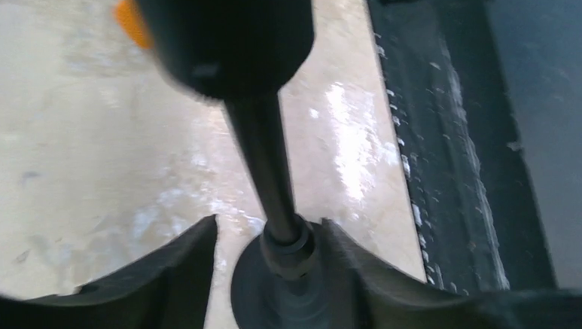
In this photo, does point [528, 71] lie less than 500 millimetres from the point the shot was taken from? yes
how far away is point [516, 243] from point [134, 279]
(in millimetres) Roughly 322 millimetres.
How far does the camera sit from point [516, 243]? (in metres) Approximately 0.287 metres.
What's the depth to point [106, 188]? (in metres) Looks like 0.284 metres.
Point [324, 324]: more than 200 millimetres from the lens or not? yes
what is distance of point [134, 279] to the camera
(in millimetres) Around 77 millimetres.
